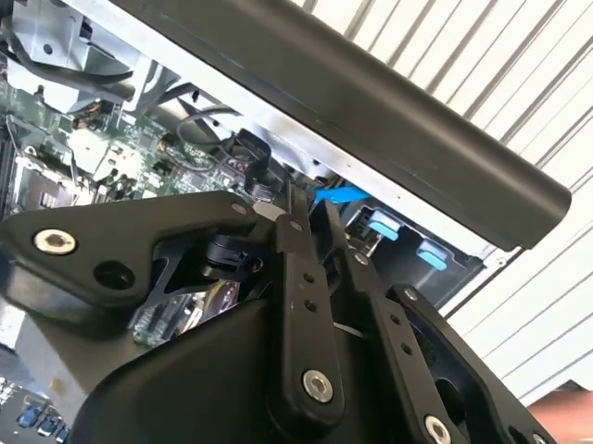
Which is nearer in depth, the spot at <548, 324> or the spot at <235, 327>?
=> the spot at <235, 327>
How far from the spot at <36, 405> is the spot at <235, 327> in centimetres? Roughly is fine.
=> about 43 cm
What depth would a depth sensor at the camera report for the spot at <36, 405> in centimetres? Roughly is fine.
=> about 38 cm
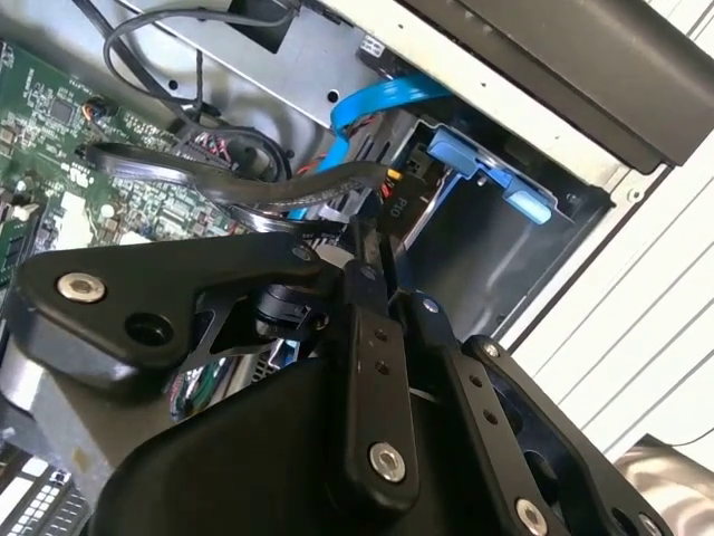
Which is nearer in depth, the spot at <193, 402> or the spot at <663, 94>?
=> the spot at <663, 94>
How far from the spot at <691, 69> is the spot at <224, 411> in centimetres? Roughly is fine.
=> about 15 cm
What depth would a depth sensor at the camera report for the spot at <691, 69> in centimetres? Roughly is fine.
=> about 13 cm
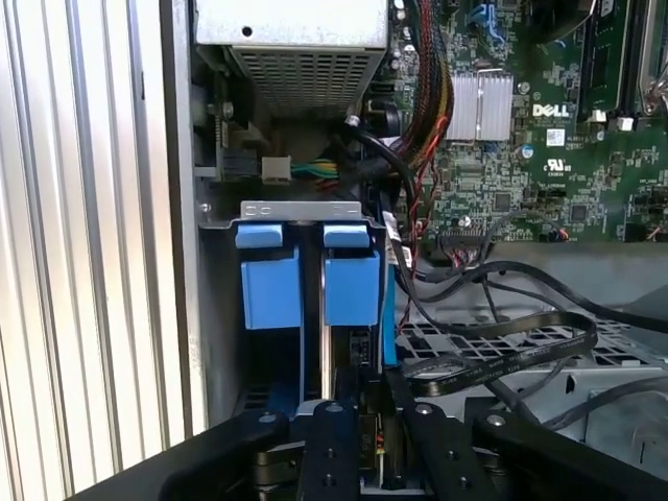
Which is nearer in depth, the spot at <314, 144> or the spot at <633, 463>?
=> the spot at <633, 463>
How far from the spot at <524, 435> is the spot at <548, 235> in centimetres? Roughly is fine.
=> about 24 cm
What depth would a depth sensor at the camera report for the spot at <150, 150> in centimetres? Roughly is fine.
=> about 29 cm
